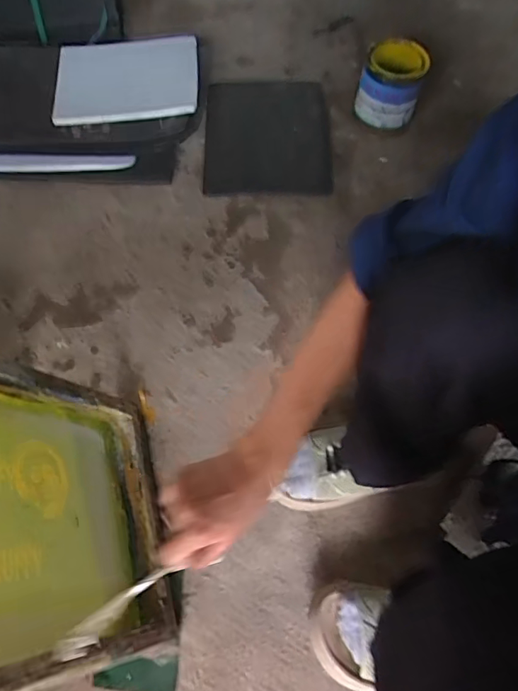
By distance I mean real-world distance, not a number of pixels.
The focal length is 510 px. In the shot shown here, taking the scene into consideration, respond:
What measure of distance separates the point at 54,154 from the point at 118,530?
2.041 feet

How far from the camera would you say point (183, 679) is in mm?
577

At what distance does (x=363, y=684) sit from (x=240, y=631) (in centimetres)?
14.5

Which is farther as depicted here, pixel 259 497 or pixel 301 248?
pixel 301 248

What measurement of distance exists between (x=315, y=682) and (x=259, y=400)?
34.5 cm

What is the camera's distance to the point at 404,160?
3.284 feet

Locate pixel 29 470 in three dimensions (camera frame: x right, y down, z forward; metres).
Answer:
(-0.238, 0.129, 0.530)

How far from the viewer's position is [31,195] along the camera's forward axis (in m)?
0.885

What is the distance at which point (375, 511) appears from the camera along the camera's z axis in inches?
26.10

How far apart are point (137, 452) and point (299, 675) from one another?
321 mm

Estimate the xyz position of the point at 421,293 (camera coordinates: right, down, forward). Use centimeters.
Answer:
(11.0, -3.5, 34.5)

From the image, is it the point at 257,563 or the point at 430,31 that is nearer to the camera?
the point at 257,563

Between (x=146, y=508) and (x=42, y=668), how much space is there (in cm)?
22.8

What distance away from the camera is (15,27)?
1.123 meters

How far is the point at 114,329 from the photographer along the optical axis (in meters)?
0.800

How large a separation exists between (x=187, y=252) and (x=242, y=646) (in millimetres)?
573

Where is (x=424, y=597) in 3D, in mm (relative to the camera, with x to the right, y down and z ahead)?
(104, 158, 321)

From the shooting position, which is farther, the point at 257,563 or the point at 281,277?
the point at 281,277

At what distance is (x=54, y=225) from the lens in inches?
34.53

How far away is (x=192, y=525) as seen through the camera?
1.337 ft

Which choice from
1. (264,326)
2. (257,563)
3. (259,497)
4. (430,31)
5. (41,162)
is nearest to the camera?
(259,497)

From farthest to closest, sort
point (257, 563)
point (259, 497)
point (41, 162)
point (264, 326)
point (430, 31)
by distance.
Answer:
point (430, 31) > point (41, 162) > point (264, 326) > point (257, 563) > point (259, 497)

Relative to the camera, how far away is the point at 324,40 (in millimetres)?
1141
